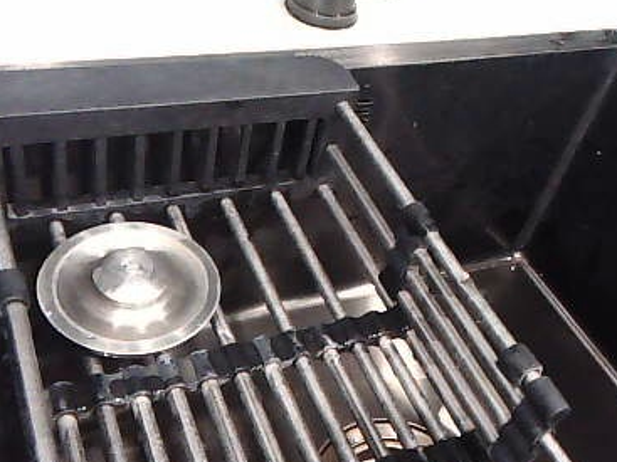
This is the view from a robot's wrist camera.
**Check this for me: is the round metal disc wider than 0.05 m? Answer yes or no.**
Yes

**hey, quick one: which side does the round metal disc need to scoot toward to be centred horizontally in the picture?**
right

